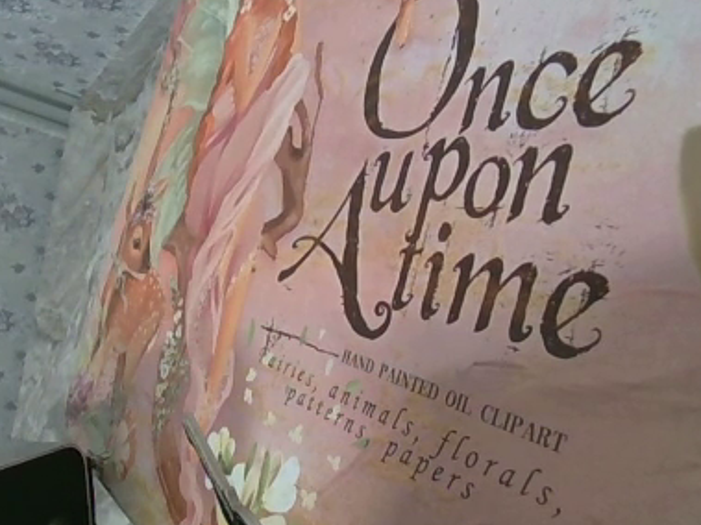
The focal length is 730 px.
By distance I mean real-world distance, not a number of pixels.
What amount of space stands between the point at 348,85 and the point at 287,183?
2.3 centimetres

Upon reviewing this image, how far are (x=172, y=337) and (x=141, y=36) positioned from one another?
47.2 centimetres

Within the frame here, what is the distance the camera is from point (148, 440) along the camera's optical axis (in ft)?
0.55

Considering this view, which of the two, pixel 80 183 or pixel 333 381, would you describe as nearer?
pixel 333 381

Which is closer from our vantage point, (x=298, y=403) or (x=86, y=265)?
(x=298, y=403)

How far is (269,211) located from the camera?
150 millimetres

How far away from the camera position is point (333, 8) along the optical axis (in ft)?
0.49

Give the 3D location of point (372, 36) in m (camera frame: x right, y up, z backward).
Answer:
(0.004, 0.041, -0.134)

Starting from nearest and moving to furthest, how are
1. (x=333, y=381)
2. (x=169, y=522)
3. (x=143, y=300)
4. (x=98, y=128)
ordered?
(x=333, y=381) → (x=169, y=522) → (x=143, y=300) → (x=98, y=128)

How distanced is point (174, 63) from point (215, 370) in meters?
0.12

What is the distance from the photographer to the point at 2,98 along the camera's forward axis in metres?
0.72

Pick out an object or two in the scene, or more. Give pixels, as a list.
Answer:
- key (228, 503)

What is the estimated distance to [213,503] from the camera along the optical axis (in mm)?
136

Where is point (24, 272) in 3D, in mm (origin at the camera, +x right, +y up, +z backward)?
(-337, -10, -715)

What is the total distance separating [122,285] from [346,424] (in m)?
0.12

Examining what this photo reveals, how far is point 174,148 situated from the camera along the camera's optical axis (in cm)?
20.6

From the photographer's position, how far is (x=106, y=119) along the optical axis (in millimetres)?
595

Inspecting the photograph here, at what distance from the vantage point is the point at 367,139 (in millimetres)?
127
